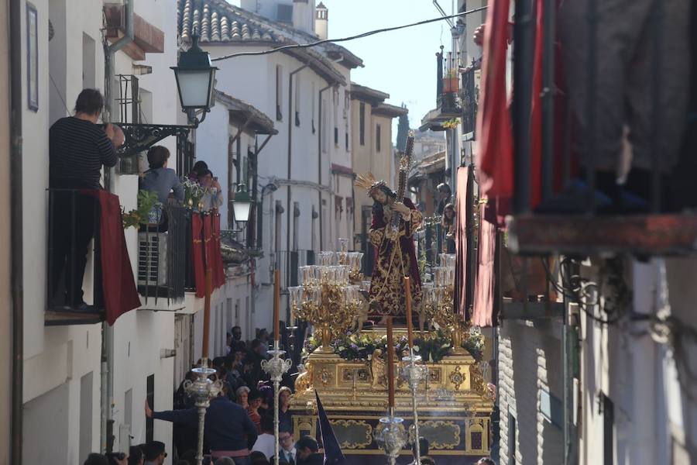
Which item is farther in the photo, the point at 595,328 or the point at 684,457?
the point at 595,328

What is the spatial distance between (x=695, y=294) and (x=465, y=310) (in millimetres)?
7282

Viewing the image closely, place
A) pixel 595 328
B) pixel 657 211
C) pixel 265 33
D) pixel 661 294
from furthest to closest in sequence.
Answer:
pixel 265 33 > pixel 595 328 > pixel 661 294 > pixel 657 211

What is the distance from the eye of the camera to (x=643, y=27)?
16.8 feet

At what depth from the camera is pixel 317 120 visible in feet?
149

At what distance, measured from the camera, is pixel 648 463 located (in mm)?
6297

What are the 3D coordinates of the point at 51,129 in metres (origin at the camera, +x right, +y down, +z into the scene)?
(-2.35, -0.81, 10.64)

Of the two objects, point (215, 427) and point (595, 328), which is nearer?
point (595, 328)

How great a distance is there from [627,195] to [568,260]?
6.96 feet

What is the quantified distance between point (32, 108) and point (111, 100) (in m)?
3.46

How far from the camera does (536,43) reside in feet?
19.1

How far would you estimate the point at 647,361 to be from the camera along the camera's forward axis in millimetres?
6086

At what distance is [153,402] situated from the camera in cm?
1753

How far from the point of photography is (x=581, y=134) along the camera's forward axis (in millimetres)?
5293

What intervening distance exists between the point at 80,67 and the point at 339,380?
4.86m

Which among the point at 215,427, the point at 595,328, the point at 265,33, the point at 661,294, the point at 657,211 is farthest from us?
the point at 265,33

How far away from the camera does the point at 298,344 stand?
28219mm

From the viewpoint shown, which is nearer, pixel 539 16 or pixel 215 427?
pixel 539 16

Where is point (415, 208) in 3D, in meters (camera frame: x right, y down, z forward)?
(0.81, -0.29, 16.33)

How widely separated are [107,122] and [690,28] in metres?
7.27

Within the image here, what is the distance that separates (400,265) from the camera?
16000 millimetres

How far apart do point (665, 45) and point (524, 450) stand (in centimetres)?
757

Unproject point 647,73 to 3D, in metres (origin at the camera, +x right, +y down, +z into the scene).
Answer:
(1.15, -0.61, 5.18)
